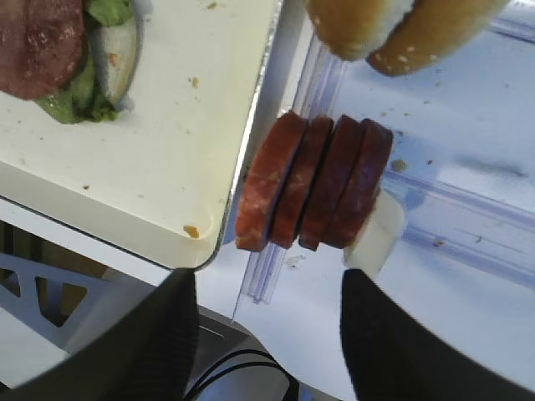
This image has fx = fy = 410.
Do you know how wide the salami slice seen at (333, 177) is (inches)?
Around 0.4 inches, I'd say.
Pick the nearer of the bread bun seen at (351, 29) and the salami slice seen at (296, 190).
Closer: the bread bun
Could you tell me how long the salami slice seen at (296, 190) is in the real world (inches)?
2.3 inches or so.
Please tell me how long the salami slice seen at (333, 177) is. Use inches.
It measures roughly 2.4 inches.
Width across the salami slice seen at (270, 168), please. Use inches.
Around 0.5 inches, I'd say.
